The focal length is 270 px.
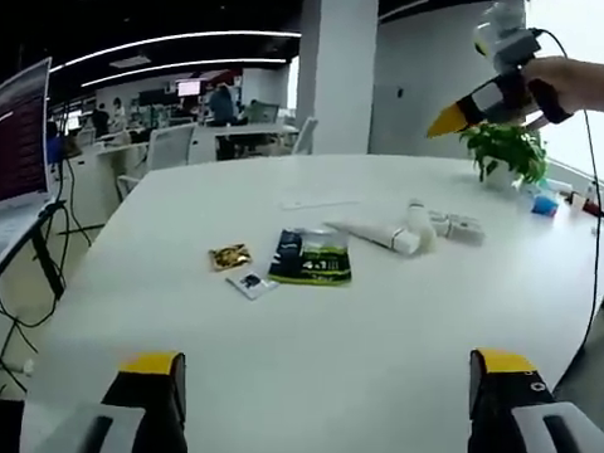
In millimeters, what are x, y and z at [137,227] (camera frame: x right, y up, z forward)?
(-367, 1, 513)

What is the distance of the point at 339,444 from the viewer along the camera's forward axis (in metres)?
0.16

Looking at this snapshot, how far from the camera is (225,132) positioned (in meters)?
2.27

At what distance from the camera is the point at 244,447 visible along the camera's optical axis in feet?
0.51

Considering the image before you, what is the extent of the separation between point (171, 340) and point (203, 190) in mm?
542

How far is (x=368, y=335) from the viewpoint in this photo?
27.1 cm

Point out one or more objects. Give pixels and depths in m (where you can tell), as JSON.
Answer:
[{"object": "laptop", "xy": [4, 140]}, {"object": "small sachet", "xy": [252, 285], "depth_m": 0.351}, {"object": "small white bottle", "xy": [419, 222], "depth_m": 0.460}, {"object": "white table", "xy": [337, 360], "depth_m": 0.242}, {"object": "white tube", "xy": [373, 232], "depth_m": 0.461}, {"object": "green-black sachet", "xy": [310, 257], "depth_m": 0.412}]

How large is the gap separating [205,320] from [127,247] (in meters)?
0.28

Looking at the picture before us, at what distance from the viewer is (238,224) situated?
1.717ft

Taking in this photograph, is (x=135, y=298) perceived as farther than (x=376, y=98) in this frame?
No

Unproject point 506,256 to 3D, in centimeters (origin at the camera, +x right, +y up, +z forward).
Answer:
(40.3, -5.7, 41.2)

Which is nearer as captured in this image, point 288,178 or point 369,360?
point 369,360

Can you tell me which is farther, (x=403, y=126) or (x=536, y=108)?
(x=403, y=126)

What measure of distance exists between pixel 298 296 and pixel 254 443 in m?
0.20

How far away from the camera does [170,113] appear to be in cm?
414.9

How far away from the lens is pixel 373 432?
16.6 centimetres

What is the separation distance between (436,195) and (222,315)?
69.1 cm

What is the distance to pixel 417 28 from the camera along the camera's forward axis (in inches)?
102.76
